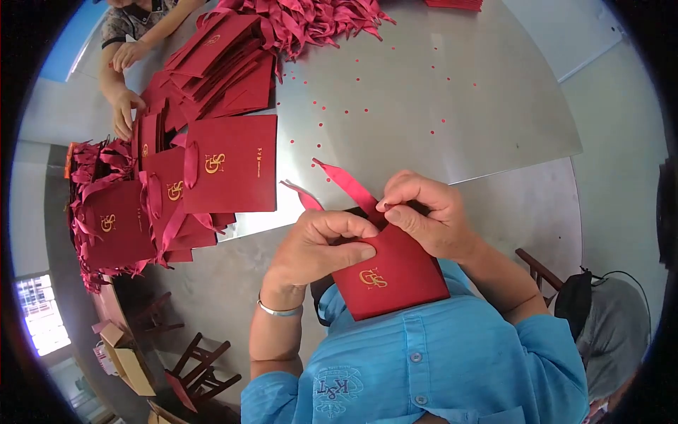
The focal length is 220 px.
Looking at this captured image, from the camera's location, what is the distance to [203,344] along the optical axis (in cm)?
123.2

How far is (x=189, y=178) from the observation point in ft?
0.79

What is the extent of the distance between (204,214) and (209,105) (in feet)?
0.53

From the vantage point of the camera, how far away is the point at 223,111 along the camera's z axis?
0.830ft

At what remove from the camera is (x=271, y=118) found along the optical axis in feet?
0.92

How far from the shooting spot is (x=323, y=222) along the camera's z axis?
205 mm

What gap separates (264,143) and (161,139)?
0.765ft

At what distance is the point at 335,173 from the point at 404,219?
0.12 meters

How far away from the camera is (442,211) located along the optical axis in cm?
19.2

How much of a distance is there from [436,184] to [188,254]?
0.38 metres

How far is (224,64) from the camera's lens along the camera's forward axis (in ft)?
0.75

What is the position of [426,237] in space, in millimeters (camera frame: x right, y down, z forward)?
(79, 22, 198)

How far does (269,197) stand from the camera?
28.1 centimetres

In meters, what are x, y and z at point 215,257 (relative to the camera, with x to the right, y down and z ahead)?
(-0.794, 0.262, 1.154)

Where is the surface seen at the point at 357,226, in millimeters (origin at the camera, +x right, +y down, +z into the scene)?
(13, 11, 205)

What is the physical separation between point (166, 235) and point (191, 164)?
11.3 centimetres

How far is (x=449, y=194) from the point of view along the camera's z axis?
0.613ft
